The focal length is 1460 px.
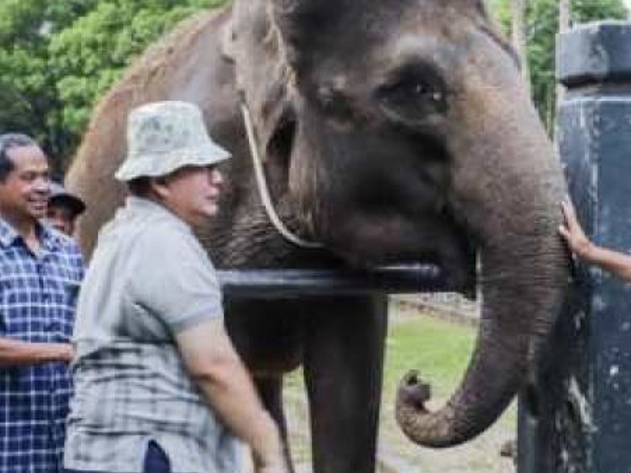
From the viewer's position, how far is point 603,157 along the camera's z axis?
4.35m

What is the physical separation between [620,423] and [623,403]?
0.20 ft

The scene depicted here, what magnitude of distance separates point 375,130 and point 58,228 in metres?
1.06

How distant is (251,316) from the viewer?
203 inches

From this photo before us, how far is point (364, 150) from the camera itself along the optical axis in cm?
437

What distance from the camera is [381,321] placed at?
514cm

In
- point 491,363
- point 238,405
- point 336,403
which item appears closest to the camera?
point 238,405

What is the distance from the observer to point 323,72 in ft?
14.6

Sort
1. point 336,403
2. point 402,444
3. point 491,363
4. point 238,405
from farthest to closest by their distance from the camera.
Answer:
point 402,444
point 336,403
point 491,363
point 238,405

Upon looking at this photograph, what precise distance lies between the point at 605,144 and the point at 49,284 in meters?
1.69

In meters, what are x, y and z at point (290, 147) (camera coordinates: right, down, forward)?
(-0.08, -0.28, 4.68)

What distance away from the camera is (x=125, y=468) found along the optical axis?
3.32 m

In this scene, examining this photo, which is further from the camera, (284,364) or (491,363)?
(284,364)

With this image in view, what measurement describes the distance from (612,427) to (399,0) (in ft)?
4.71

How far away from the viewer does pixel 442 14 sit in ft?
14.5

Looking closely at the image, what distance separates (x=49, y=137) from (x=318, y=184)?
41.0 m

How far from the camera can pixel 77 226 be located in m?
6.09

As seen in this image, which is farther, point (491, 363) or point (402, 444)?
point (402, 444)

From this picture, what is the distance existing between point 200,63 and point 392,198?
1183 millimetres

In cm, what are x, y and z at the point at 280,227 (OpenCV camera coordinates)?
(-11, -3, 471)

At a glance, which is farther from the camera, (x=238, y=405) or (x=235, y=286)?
(x=235, y=286)

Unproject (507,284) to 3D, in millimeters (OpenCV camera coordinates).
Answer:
(533, 134, 4046)

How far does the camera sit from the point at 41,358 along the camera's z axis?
162 inches
